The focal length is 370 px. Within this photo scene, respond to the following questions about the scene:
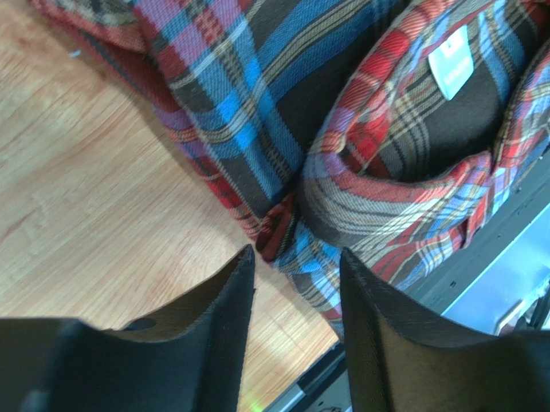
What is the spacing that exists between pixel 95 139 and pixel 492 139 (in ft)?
0.597

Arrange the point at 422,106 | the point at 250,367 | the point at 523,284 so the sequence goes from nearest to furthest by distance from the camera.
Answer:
the point at 422,106 < the point at 250,367 < the point at 523,284

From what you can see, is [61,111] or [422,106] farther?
[422,106]

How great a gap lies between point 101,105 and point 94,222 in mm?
45

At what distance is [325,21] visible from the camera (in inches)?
5.10

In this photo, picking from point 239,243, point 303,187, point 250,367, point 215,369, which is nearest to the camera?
point 215,369

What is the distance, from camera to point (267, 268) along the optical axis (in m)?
0.214

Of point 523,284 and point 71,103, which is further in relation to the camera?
point 523,284

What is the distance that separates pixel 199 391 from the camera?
0.211 ft

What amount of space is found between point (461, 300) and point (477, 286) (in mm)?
30

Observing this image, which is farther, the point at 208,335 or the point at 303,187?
the point at 303,187

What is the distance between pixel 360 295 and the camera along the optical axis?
9.5cm

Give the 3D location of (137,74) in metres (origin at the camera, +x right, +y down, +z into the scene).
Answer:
(-0.038, -0.036, 0.105)

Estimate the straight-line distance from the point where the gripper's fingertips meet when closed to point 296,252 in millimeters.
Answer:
9

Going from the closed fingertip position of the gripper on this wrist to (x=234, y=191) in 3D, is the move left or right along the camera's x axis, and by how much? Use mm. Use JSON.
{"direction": "left", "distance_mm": 24}

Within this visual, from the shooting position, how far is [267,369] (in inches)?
10.71

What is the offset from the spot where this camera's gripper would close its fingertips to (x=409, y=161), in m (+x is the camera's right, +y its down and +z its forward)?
(0.055, -0.041, 0.023)

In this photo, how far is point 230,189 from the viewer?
13.9cm

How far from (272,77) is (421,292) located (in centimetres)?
30.5

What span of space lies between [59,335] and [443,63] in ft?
0.570

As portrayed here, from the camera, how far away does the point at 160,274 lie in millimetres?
172

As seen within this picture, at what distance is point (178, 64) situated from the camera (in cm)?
9.8

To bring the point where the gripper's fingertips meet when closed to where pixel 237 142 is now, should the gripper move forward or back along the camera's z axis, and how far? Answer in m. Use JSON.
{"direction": "back", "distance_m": 0.025}

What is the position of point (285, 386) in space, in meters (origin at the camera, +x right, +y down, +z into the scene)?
(0.009, 0.149, 0.304)

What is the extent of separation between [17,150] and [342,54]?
0.113 meters

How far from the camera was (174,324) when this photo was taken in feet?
0.245

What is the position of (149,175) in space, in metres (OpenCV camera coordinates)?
(-0.047, -0.011, 0.144)
